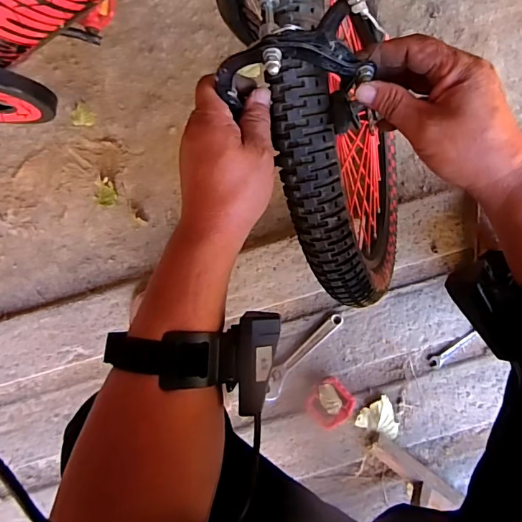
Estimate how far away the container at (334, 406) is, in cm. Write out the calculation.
Opposite edges: (314, 387), (346, 422)
Physical size ≈ 8.1 cm
Size in pixels = sqrt((346 - 314)^2 + (422 - 387)^2) = 47 px
Focal length ≈ 440 px
Distance from the camera = focal length * physical size / size in pixels = 440 * 8.1 / 47 = 75.8 cm
